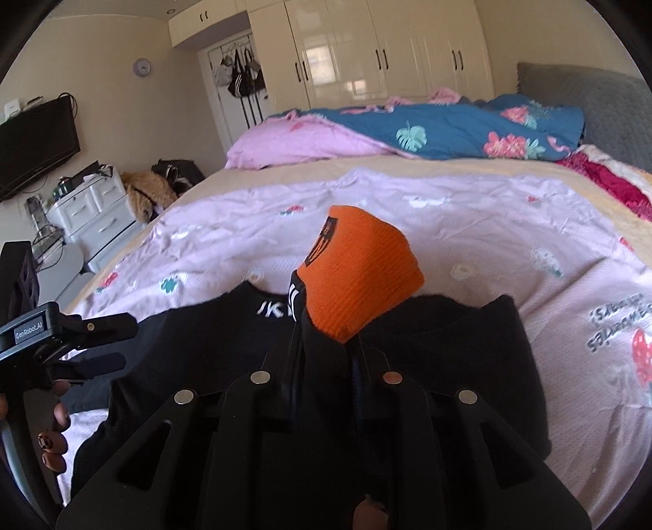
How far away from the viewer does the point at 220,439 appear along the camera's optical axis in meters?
0.05

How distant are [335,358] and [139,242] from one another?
0.82 metres

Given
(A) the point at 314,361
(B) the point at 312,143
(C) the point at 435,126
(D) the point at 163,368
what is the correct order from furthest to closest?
(B) the point at 312,143
(C) the point at 435,126
(D) the point at 163,368
(A) the point at 314,361

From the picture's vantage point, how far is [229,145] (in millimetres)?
3024

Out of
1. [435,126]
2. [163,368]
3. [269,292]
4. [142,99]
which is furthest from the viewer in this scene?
[142,99]

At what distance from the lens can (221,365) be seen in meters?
0.24

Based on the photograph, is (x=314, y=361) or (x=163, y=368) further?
(x=163, y=368)

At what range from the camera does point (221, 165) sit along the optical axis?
3.02 m

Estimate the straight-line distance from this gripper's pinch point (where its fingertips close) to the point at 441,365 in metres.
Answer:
0.11

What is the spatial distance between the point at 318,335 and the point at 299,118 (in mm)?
1248

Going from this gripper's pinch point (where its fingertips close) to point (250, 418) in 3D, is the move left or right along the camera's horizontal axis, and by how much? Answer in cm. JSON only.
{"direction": "left", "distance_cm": 2.1}

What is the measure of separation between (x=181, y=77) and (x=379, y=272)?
342.8cm

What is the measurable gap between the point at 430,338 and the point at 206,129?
3441mm

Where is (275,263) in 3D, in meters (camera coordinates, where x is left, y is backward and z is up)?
(0.074, -0.375, 0.006)

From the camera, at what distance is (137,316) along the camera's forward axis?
0.33 metres

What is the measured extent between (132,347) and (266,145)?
3.379 feet

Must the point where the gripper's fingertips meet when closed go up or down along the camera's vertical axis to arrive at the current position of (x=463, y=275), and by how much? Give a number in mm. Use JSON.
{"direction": "up", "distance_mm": 26}

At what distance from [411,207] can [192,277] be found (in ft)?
1.36

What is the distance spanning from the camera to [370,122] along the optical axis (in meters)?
0.86

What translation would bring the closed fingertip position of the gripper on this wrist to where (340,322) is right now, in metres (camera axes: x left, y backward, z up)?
(-0.005, 0.034, 0.015)

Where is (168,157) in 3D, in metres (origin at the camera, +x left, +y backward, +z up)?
(1.596, -2.017, 1.128)

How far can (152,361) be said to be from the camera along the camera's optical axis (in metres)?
0.24

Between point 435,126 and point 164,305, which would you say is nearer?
point 164,305

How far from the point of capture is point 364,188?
56.2 cm

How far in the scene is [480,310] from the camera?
7.92 inches

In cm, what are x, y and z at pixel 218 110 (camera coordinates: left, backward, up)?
(144.0, -269.5, 213.9)

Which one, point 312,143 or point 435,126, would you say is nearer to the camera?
point 435,126
